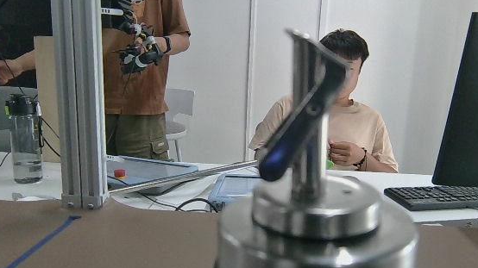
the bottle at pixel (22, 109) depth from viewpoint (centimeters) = 104.1
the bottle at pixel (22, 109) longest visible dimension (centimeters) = 23.7
